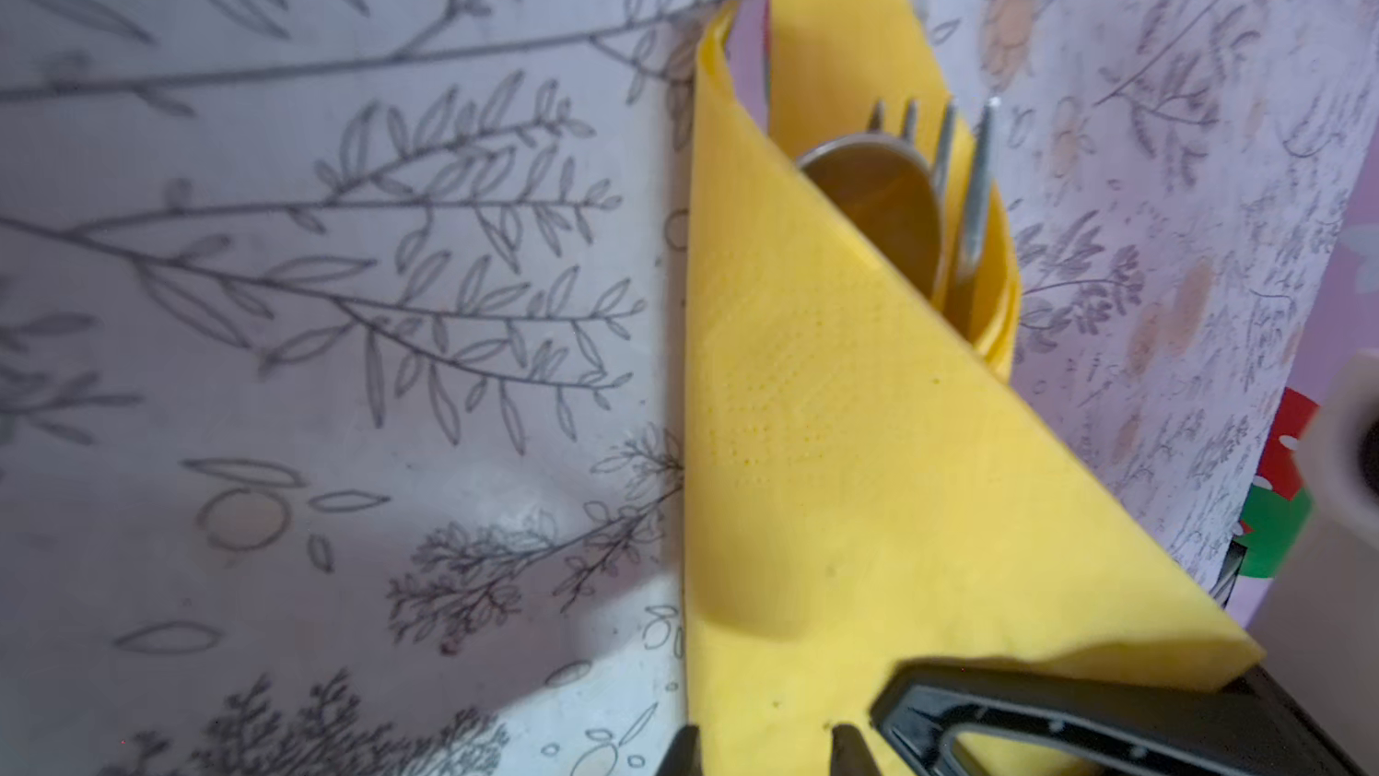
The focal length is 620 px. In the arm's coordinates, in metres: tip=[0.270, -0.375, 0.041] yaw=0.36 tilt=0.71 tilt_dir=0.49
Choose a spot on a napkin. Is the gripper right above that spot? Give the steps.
Napkin: at (897, 521)
Where the gripper would land: (662, 650)
Offset right in the image ≈ 0.030 m
Offset up in the image ≈ 0.027 m
Image right, in the arm's axes = (cos(yaw), sin(yaw)) = (cos(0.36), sin(0.36)) = (0.936, 0.352)
Image up, in the arm's axes = (-sin(yaw), cos(yaw)) = (-0.352, 0.936)
Move = offset right · image right + offset up · image up = 0.030 · (0.936, 0.352) + 0.027 · (-0.352, 0.936) = (0.019, 0.036) m
Target = tip + move = (0.270, -0.375) + (0.019, 0.036) = (0.289, -0.339) m
Distance to move = √(0.019² + 0.036²) = 0.041 m
Lined up (within 0.02 m)? 0.041 ≥ 0.02, so no
